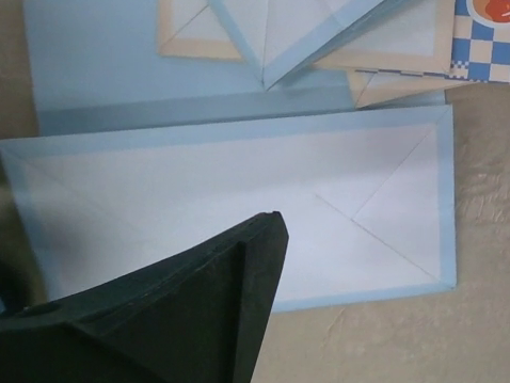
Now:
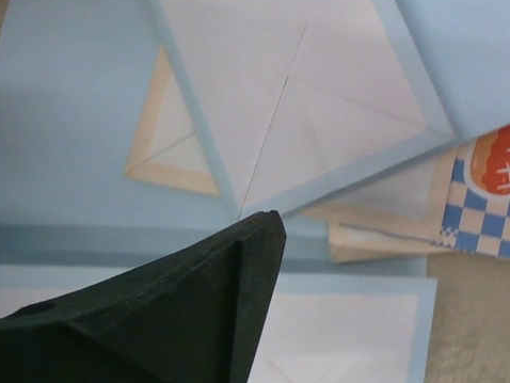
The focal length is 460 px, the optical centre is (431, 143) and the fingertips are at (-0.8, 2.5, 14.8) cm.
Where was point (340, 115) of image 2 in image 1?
out of view
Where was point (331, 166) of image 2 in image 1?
[333, 9]
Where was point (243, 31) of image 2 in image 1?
out of view
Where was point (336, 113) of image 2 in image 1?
out of view
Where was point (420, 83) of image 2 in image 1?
out of view
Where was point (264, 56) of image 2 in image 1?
out of view
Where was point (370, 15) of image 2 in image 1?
out of view
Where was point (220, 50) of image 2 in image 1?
out of view
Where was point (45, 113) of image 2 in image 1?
[76, 7]
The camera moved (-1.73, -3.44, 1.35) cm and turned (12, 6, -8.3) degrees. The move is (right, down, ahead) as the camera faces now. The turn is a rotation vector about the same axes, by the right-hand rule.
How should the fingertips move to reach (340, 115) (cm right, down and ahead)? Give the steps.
Match in image 1: out of view, so can't triangulate
Depth by eye ≈ 19.5 cm
Right of the camera = (x - centre x) · depth / focal length = (340 - 431) · 19.5 / 460 = -3.9 cm
Down from the camera = (y - centre y) · depth / focal length = (115 - 143) · 19.5 / 460 = -1.2 cm
Offset = (right, down, depth) - fingertips = (-3.9, -1.2, 19.5) - (-0.8, 2.5, 14.8) = (-3.1, -3.7, 4.7) cm
Between the fingers? no
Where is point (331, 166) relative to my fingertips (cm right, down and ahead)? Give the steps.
Match in image 1: (333, 9)
Lens distortion: small
Corrected for the turn = (333, 9) rotated by (-12, -6, 8.3) degrees = (300, 91)
Disparity in y = 91 - 166 = -75 px
Pixels from centre = 91 - 143 = -52 px
Depth = (focal length · move down - pixels from centre · move ahead) / disparity = (460 · (-3.44) - (-52) · 1.35) / (-75) = (-1582.4 - (-70.2)) / (-75) = -1512.2 / (-75) = 20.2 cm
Right of the camera = (x - centre x) · depth / focal length = (331 - 431) · 20.2 / 460 = -4.4 cm
Down from the camera = (y - centre y) · depth / focal length = (166 - 143) · 20.2 / 460 = 1.0 cm
Offset = (right, down, depth) - fingertips = (-4.4, 1.0, 20.2) - (-0.8, 2.5, 14.8) = (-3.6, -1.5, 5.4) cm
Between the fingers? no
